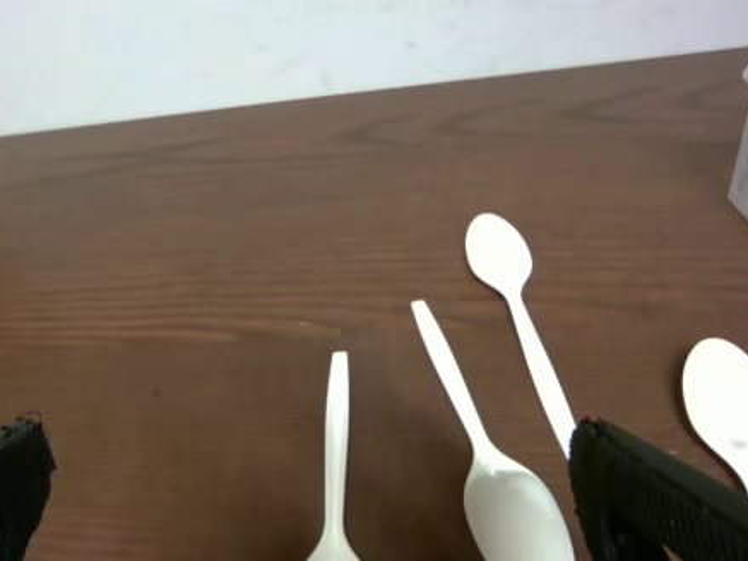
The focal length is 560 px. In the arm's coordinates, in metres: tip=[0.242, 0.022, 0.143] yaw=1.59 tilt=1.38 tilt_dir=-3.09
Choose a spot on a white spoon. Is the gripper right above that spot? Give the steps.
White spoon: pixel (498, 255)
Where the gripper would land: below the picture
Error right in the picture ~ 0.102 m
Error up in the picture ~ 0.221 m
Picture right, in the arm's axes = (cos(yaw), sin(yaw)) = (cos(1.59), sin(1.59)) = (-0.019, 1.000)
Picture up, in the arm's axes = (-sin(yaw), cos(yaw)) = (-1.000, -0.019)
Move = error right * picture right + error up * picture up = 0.102 * (-0.019, 1.000) + 0.221 * (-1.000, -0.019) = (-0.223, 0.098) m
New position = tip + move = (0.242, 0.022) + (-0.223, 0.098) = (0.019, 0.120) m
Distance to move = sqrt((-0.223)**2 + 0.098**2) = 0.244 m
Lined up (within 0.02 m)? 0.244 >= 0.02, so no
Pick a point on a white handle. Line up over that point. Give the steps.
White handle: pixel (548, 389)
Where the gripper would land: below the picture
Error right in the picture ~ 0.100 m
Error up in the picture ~ 0.123 m
Picture right, in the arm's axes = (cos(yaw), sin(yaw)) = (cos(1.59), sin(1.59)) = (-0.019, 1.000)
Picture up, in the arm's axes = (-sin(yaw), cos(yaw)) = (-1.000, -0.019)
Move = error right * picture right + error up * picture up = 0.100 * (-0.019, 1.000) + 0.123 * (-1.000, -0.019) = (-0.125, 0.098) m
New position = tip + move = (0.242, 0.022) + (-0.125, 0.098) = (0.117, 0.120) m
Distance to move = sqrt((-0.125)**2 + 0.098**2) = 0.159 m
Already lined up (within 0.02 m)? 0.159 >= 0.02, so no
